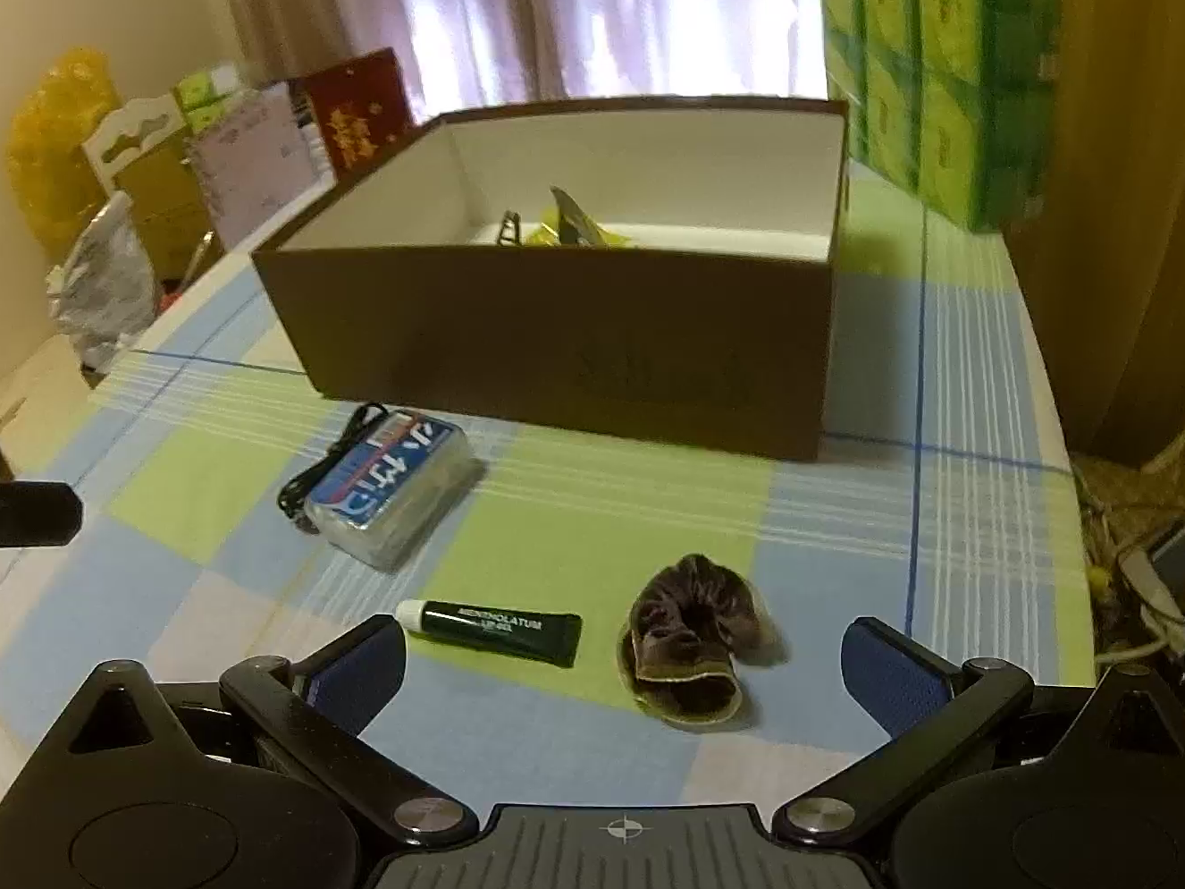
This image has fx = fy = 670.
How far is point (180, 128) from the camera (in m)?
1.248
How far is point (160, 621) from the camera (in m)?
0.308
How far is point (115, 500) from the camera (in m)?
0.388
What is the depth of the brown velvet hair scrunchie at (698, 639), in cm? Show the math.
Real span ≈ 6.5 cm
Edge pixels: (655, 717), (733, 571)
Span in pixels = √((733 − 655)² + (717 − 571)²) = 166 px
Depth = focal length × real span ÷ span in pixels = 670 × 6.5 ÷ 166 = 26.2 cm
